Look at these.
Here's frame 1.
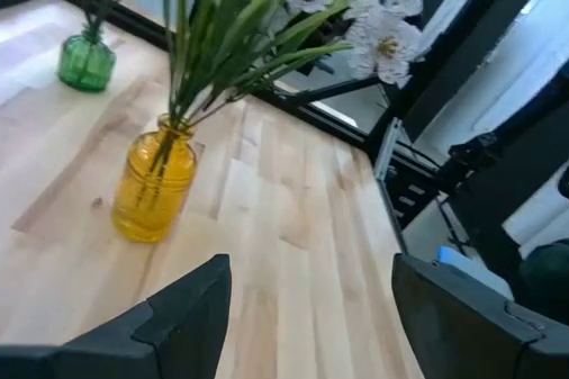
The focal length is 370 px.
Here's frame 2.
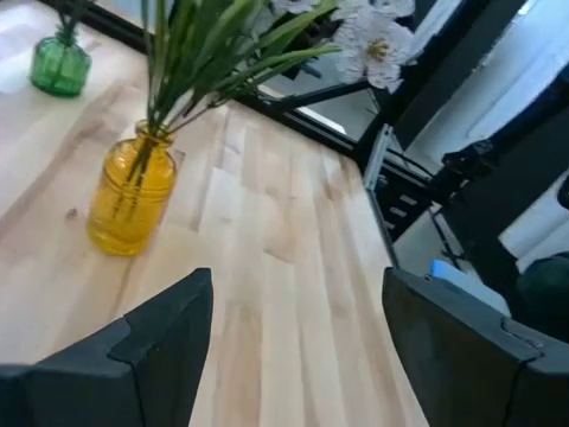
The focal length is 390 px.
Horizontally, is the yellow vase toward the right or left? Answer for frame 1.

Left

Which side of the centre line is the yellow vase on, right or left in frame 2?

Left

